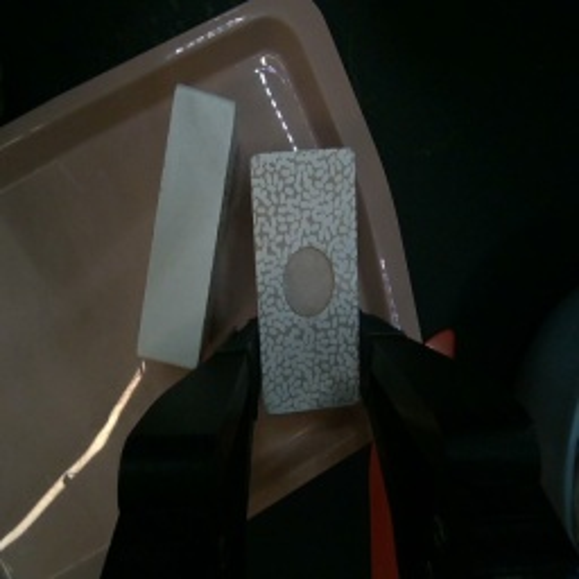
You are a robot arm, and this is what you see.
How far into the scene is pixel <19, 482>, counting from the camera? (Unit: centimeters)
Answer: Somewhere near 15.8 centimeters.
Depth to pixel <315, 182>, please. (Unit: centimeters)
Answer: The camera is 11.2 centimeters from pixel <315, 182>.
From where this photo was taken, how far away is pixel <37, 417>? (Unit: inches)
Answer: 6.2 inches.
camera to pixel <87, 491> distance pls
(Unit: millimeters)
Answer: Looks like 159 millimeters.
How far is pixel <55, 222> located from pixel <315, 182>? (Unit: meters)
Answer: Roughly 0.123 meters in a straight line.
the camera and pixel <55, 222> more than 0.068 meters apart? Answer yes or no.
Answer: Yes
